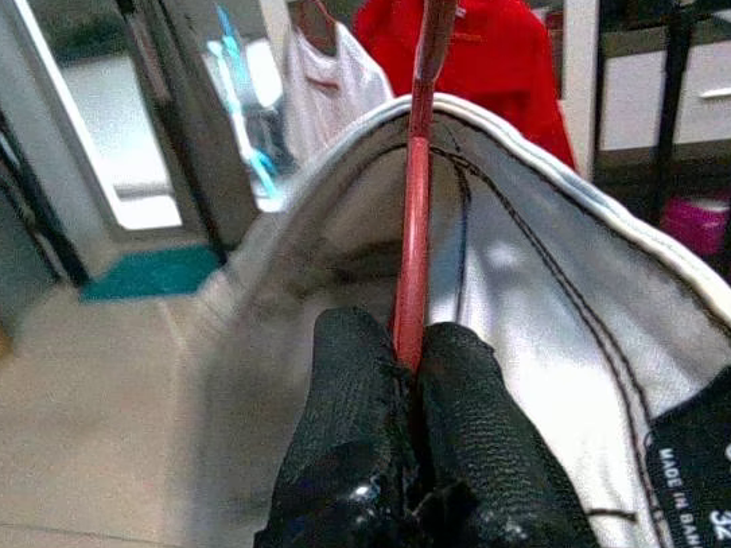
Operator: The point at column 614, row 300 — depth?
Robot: About 4.4 inches
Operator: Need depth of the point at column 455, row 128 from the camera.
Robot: About 5.0 inches
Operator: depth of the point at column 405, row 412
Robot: About 2.7 inches
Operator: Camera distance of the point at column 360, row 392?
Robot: About 2.6 inches
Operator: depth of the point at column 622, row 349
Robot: About 4.3 inches
